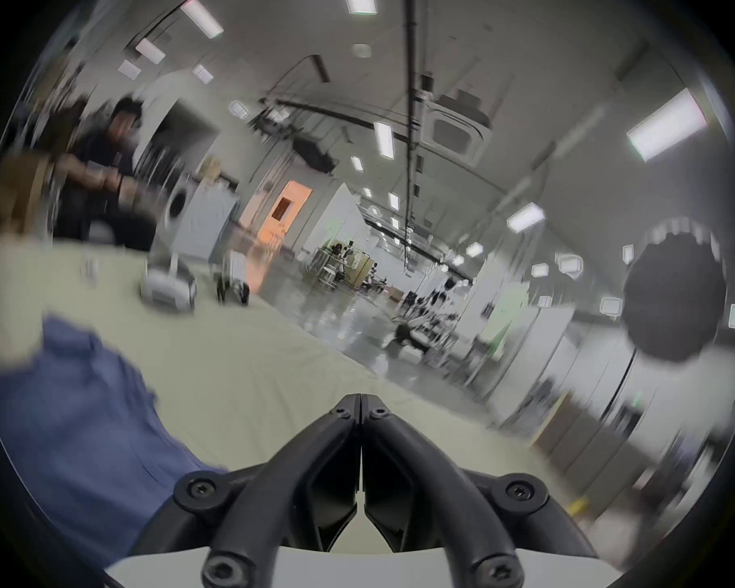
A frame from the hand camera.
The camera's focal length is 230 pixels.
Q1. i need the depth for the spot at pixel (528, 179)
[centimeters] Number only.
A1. 354.7

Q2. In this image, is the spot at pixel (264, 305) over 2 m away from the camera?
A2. no

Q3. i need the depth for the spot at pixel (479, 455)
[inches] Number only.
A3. 24.1

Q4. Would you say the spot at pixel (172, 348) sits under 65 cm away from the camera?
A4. yes

